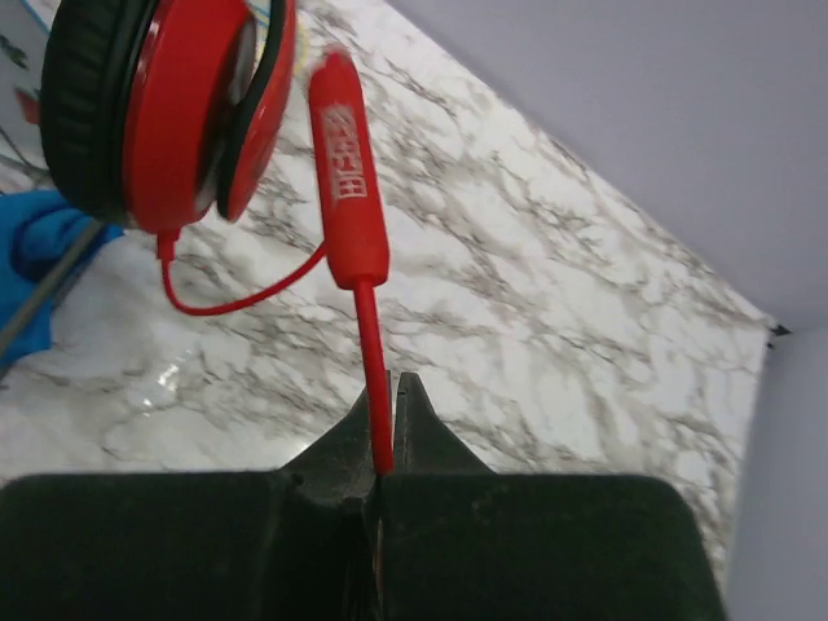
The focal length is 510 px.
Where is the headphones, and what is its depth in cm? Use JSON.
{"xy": [159, 128], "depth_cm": 13.5}
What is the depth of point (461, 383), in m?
0.501
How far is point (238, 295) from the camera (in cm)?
44.3
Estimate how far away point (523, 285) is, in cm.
56.4
